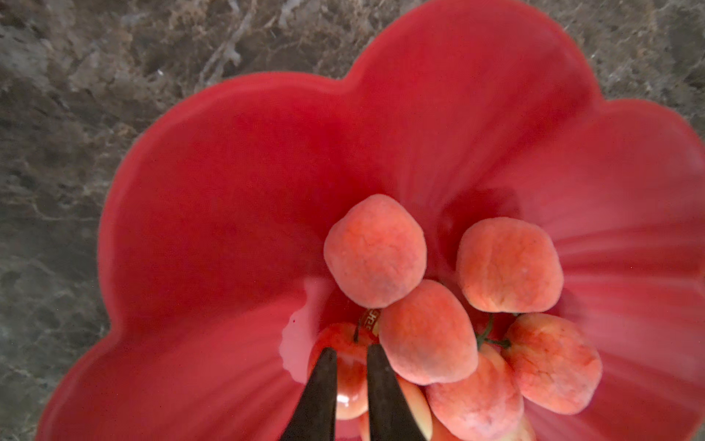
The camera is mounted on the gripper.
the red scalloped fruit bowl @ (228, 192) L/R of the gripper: left
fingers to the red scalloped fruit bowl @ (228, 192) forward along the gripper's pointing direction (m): 0.009
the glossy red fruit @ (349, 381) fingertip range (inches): 0.7
